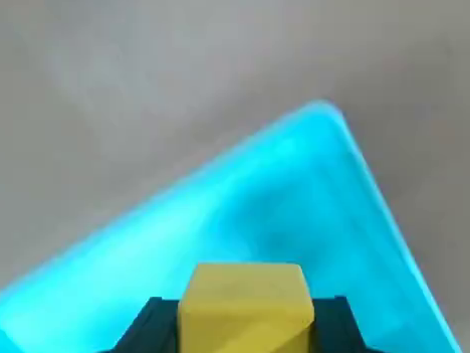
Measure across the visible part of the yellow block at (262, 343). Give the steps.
Physical size ≈ 4.1 cm
Edges: (180, 343), (307, 343)
Apparent size = 307 - 180 = 127 px
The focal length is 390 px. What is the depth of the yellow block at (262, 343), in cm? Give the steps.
Distance from the camera = focal length × physical size / apparent size = 390 × 4.1 / 127 = 12.6 cm
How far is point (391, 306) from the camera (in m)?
0.35
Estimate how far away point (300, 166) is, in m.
0.31
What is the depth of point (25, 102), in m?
0.28
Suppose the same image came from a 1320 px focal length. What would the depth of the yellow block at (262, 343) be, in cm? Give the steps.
Distance from the camera = focal length × physical size / apparent size = 1320 × 4.1 / 127 = 42.6 cm
